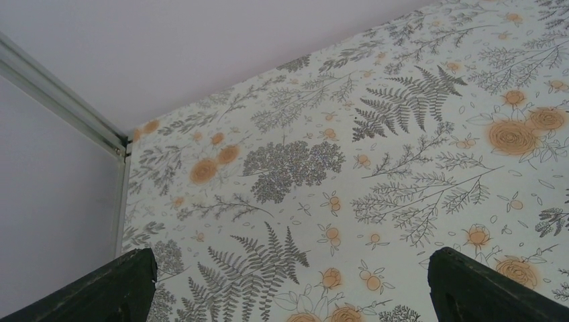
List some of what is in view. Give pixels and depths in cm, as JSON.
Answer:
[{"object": "metal corner post", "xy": [61, 100], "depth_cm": 42.2}]

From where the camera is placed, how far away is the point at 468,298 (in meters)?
0.07

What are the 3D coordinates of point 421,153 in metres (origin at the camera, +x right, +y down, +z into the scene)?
(0.150, -0.008, 0.320)

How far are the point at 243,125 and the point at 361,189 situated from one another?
19.6 cm

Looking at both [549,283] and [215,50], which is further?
[215,50]

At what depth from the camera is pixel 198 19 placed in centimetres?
39.9

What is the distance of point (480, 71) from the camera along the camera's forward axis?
356 millimetres

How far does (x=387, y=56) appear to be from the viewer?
0.42 m

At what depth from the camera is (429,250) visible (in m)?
0.27

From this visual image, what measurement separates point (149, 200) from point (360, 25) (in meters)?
0.41

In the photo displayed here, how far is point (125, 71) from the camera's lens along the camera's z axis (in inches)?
17.06

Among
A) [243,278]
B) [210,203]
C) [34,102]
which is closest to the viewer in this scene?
[243,278]

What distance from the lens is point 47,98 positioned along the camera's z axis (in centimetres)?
41.0

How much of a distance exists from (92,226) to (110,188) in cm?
7.6

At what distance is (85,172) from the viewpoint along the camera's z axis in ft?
1.42

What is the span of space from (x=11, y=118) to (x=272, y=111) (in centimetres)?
32.7

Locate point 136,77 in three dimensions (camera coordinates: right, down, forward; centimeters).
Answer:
(-23.0, -12.8, 44.6)

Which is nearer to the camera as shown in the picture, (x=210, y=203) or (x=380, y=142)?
(x=380, y=142)
